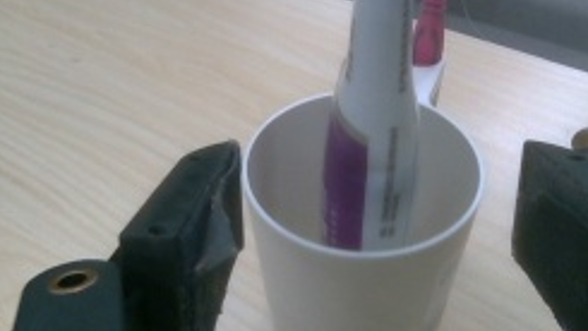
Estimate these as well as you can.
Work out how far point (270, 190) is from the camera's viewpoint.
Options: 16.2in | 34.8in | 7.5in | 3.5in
7.5in

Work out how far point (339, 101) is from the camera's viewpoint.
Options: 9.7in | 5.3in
5.3in

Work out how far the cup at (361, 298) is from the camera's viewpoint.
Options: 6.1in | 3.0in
6.1in

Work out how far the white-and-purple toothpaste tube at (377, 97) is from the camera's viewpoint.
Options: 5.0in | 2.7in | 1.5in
5.0in

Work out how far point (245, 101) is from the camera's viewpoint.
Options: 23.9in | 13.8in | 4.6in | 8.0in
13.8in

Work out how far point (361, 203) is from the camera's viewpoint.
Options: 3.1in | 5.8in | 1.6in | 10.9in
5.8in

